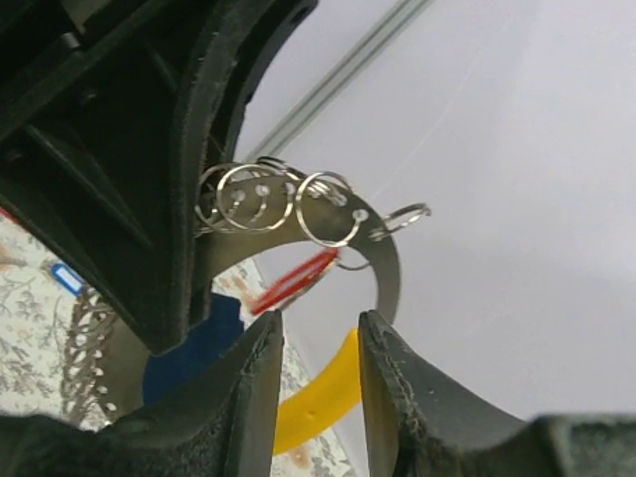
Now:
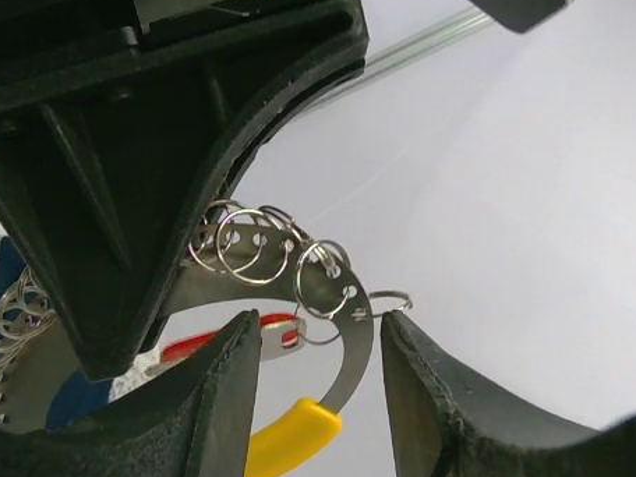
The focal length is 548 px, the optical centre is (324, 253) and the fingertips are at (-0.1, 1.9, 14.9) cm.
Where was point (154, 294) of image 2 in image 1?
[178, 264]
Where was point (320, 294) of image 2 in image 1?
[336, 224]
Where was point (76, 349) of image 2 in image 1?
[133, 330]
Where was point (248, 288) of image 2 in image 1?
[265, 236]
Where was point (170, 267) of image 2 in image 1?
[183, 236]
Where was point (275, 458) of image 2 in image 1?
[335, 396]
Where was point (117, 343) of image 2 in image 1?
[165, 317]
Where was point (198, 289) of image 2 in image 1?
[225, 251]
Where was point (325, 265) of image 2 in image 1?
[329, 197]
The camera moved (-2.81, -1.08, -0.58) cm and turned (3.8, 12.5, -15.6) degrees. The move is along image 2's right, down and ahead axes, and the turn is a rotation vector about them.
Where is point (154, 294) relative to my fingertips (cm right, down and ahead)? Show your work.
Same point in image 1: (178, 264)
Lens distortion: small
With the camera's turn undone = (178, 264) rotated by (-3.8, -12.5, 15.6) degrees = (39, 242)
Parallax in x = 39 - 154 = -115 px
Pixels from centre = 39 - 324 = -285 px
Depth = (focal length * move right - pixels from centre * move ahead) / parallax = (548 * (-2.81) - (-285) * (-0.58)) / (-115) = (-1539.88 - 165.3) / (-115) = -1705.18 / (-115) = 14.8 cm
Right of the camera = (x - centre x) * depth / focal length = (154 - 324) * 14.8 / 548 = -4.6 cm
Down from the camera = (y - centre y) * depth / focal length = (294 - 253) * 14.8 / 548 = 1.1 cm
From the fingertips = (right, down, depth) - fingertips = (-4.6, 1.1, 14.8) - (-0.1, 1.9, 14.9) = (-4.5, -0.8, -0.1) cm
Between the fingers? maybe
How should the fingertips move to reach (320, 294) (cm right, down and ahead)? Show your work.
Same point in image 1: (336, 224)
Lens distortion: small
With the camera's turn undone = (336, 224) rotated by (-3.8, -12.5, 15.6) degrees = (219, 248)
Parallax in x = 219 - 320 = -101 px
Pixels from centre = 219 - 324 = -105 px
Depth = (focal length * move right - pixels from centre * move ahead) / parallax = (548 * (-2.81) - (-105) * (-0.58)) / (-101) = (-1539.88 - 60.9) / (-101) = -1600.78 / (-101) = 15.8 cm
Right of the camera = (x - centre x) * depth / focal length = (320 - 324) * 15.8 / 548 = -0.1 cm
Down from the camera = (y - centre y) * depth / focal length = (294 - 253) * 15.8 / 548 = 1.2 cm
From the fingertips = (right, down, depth) - fingertips = (-0.1, 1.2, 15.8) - (-0.1, 1.9, 14.9) = (0.0, -0.7, 0.9) cm
Between the fingers? maybe
